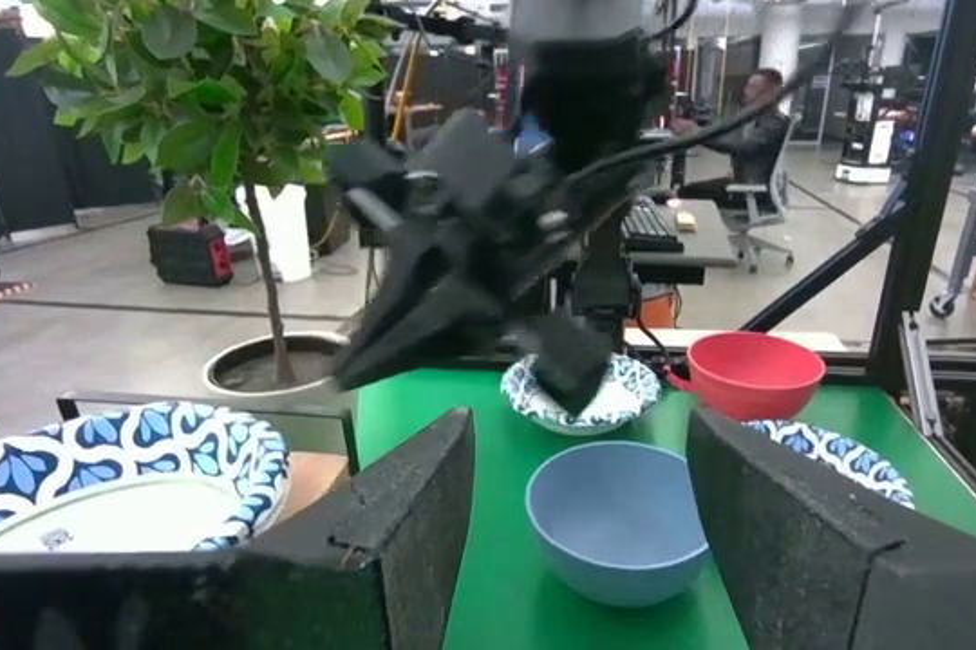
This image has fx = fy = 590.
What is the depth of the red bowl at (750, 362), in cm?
71.0
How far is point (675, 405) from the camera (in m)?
0.734
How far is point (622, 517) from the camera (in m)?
0.512
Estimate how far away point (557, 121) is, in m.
0.284
